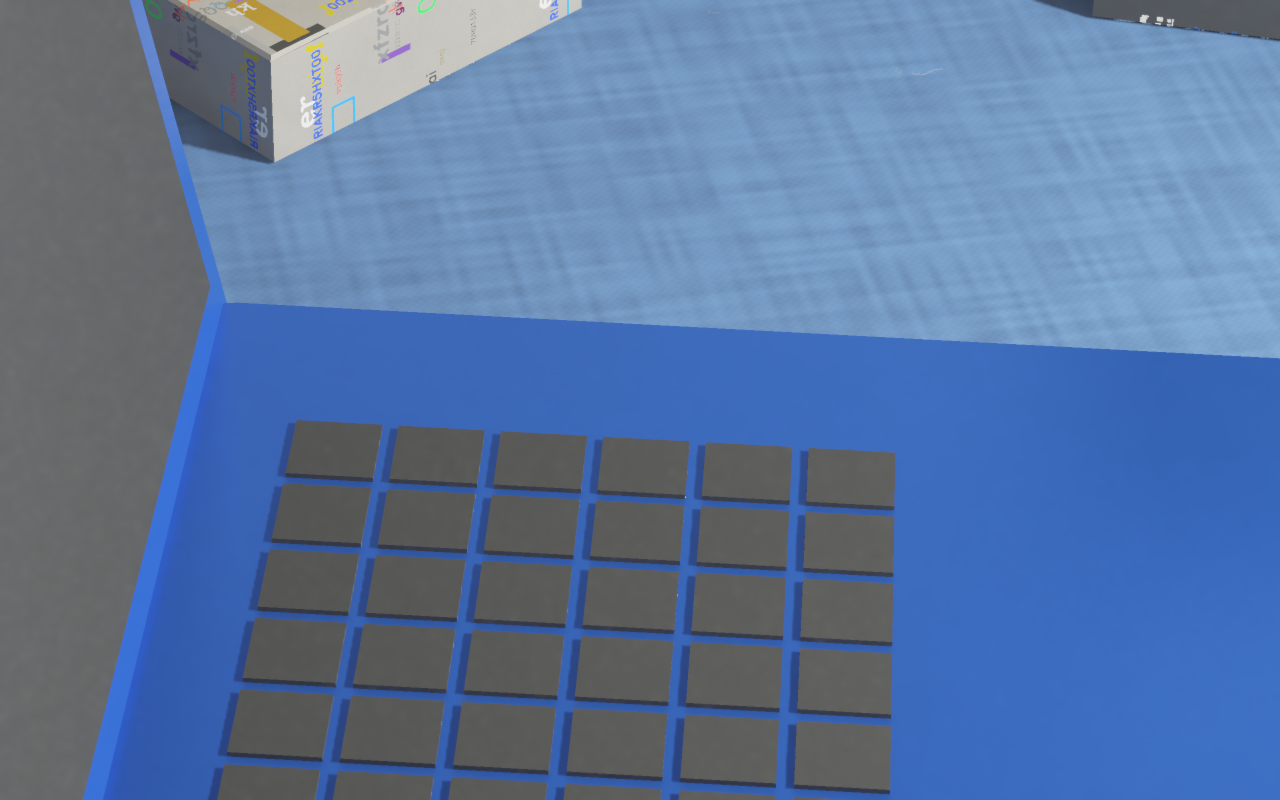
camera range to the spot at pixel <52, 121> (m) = 0.68
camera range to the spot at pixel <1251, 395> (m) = 0.77
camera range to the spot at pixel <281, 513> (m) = 0.73
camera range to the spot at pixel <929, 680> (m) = 0.70
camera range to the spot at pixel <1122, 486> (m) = 0.75
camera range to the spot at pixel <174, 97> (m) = 0.86
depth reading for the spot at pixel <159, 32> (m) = 0.86
